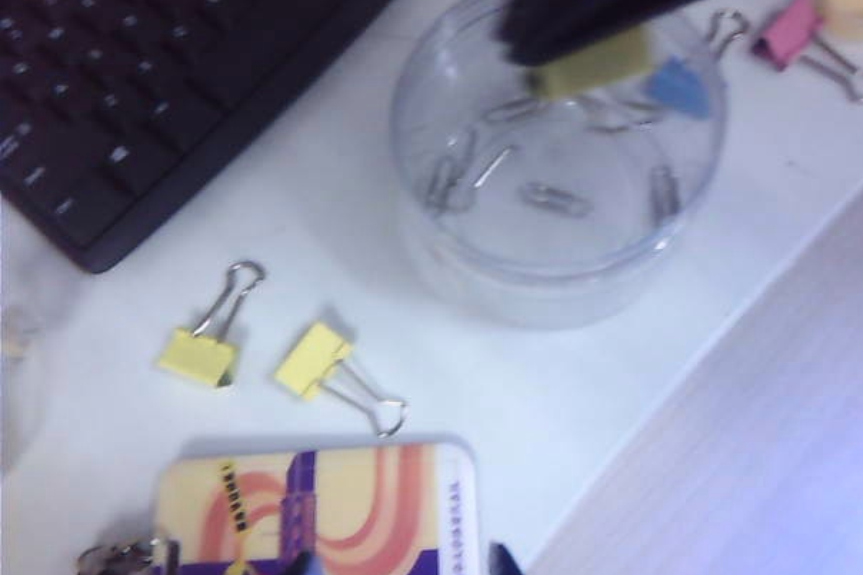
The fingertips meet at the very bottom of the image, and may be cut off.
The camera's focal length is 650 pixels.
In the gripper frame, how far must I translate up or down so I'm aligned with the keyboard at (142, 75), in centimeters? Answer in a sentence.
Offset is 3.4 centimeters up.

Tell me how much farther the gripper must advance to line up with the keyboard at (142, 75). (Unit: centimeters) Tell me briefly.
About 20.5 centimeters along the axis.

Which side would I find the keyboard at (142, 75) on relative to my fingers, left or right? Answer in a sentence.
It's left for the keyboard at (142, 75).

